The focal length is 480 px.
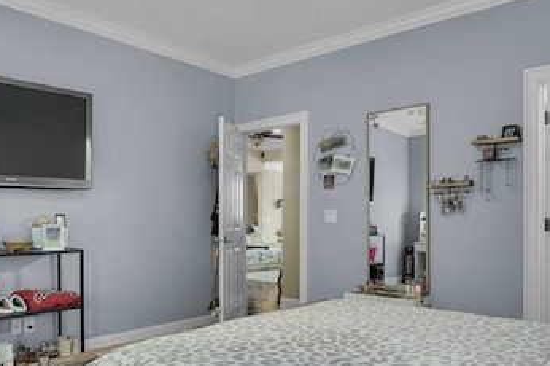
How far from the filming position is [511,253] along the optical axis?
345 cm

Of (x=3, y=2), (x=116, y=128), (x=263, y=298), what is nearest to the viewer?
(x=3, y=2)

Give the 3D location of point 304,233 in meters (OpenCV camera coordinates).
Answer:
(0.27, 0.48, 4.52)

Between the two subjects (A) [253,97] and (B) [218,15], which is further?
(A) [253,97]

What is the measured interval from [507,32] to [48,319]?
12.9 feet

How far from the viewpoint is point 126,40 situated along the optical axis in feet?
13.7

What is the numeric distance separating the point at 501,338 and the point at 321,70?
3226mm

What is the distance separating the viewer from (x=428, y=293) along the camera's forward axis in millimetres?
3778

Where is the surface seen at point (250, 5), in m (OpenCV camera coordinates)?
(-0.20, -1.30, 3.73)

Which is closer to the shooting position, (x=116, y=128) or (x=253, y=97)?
(x=116, y=128)

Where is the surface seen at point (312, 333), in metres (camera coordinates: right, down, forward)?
(0.14, 0.57, 1.76)

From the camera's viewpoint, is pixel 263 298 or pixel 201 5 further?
pixel 263 298

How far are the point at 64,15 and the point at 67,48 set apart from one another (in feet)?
0.79

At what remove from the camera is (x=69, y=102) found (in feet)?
12.0

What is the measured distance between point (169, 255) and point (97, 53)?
1860mm

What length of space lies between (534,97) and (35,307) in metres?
3.65

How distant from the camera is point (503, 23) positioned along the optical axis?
3.64 m

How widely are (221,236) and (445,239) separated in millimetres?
1804

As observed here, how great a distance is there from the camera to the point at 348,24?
413cm

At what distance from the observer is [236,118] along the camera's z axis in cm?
518

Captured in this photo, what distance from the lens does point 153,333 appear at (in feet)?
13.7

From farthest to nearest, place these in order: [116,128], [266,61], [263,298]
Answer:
[263,298], [266,61], [116,128]

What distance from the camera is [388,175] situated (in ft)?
13.5
